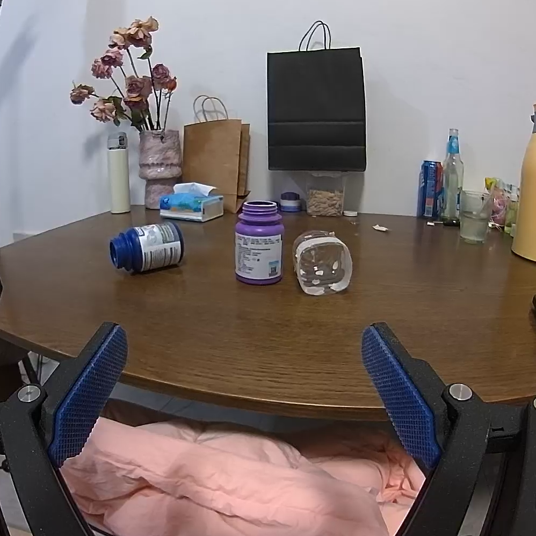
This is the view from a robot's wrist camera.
End to end, the purple bottle seen at 260,230 spans about 4.0 inches.
In this photo, of the blue bottle seen at 149,247 and the flower vase, the more distant one is the flower vase.
To fit around the purple bottle seen at 260,230, the fingers should spread 2.3 inches.
The blue bottle seen at 149,247 has a width of 2.3 inches.
End to end, the flower vase spans about 8.0 inches.
